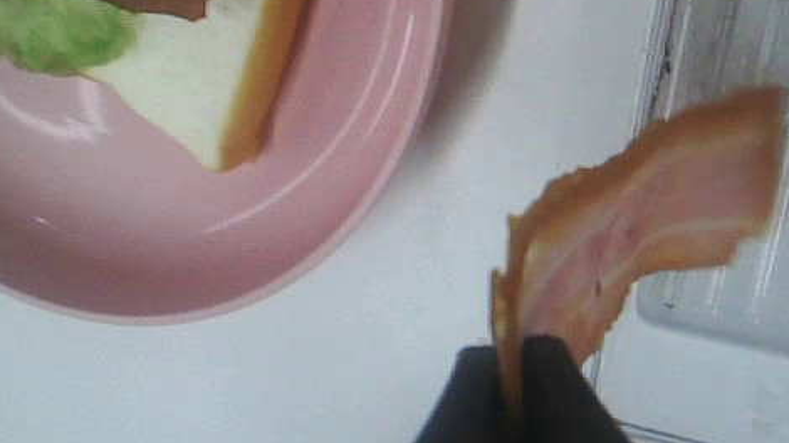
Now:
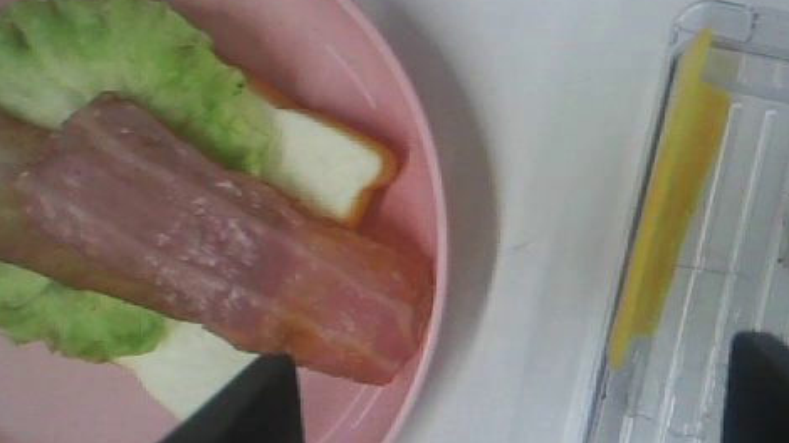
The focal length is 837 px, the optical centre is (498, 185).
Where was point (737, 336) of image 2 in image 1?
on the gripper
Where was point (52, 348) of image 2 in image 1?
[15, 65]
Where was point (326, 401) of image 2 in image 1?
[336, 113]
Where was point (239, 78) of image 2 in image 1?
out of view
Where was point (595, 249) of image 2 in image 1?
out of view
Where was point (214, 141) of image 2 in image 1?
out of view
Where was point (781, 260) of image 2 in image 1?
out of view
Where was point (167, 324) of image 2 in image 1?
[131, 26]
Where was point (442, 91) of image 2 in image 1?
out of view
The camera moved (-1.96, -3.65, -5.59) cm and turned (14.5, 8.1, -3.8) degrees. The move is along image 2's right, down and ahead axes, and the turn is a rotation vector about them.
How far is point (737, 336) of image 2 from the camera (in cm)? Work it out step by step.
Match in image 1: it moves with the camera, so can't triangulate
Depth by eye ≈ 12.1 cm
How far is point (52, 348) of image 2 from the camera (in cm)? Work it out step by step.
Match in image 1: (15, 65)
Lens distortion: small
Corrected for the turn = (15, 65) rotated by (-14.5, -8.1, 3.8) degrees = (-149, 238)
Parallax in x = -149 - 52 = -201 px
Pixels from centre = -149 - 498 = -647 px
Depth = (focal length × move right - pixels from centre × move ahead) / parallax = (837 × (-1.96) - (-647) × (-5.59)) / (-201) = (-1640.52 - 3616.73) / (-201) = -5257.25 / (-201) = 26.2 cm
